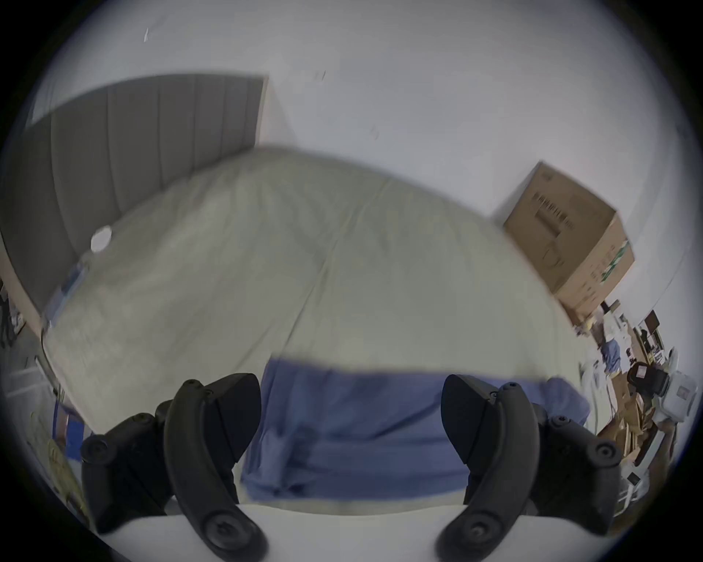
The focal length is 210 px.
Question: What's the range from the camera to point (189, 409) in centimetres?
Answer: About 4.5 centimeters.

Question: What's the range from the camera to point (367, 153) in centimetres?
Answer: About 92.5 centimeters.

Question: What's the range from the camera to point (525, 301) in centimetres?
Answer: About 49.0 centimeters.

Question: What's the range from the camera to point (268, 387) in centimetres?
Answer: About 19.6 centimeters.

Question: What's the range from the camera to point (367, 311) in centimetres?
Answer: About 30.8 centimeters.

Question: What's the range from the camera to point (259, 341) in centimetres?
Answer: About 23.0 centimeters.

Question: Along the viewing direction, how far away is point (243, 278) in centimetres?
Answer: About 28.3 centimeters.

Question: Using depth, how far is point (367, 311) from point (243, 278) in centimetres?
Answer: About 19.2 centimeters.

